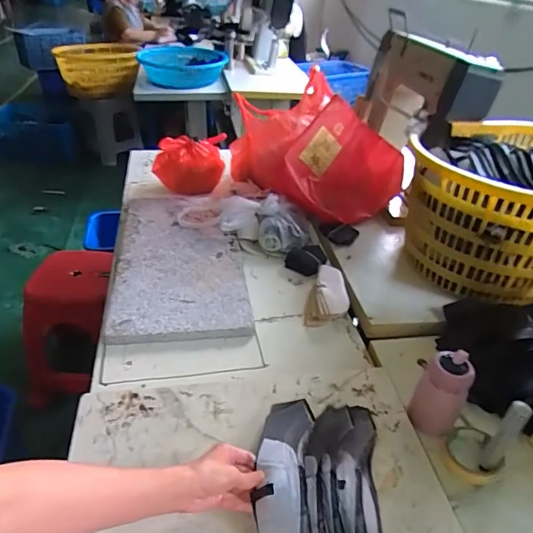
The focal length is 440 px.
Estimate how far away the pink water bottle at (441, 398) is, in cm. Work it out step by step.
Edges: (463, 350), (425, 434)
Actual size ≈ 15.2 cm
Size in pixels = √((463 − 425)² + (434 − 350)²) = 92 px
Depth = focal length × actual size ÷ size in pixels = 440 × 15.2 ÷ 92 = 72.7 cm
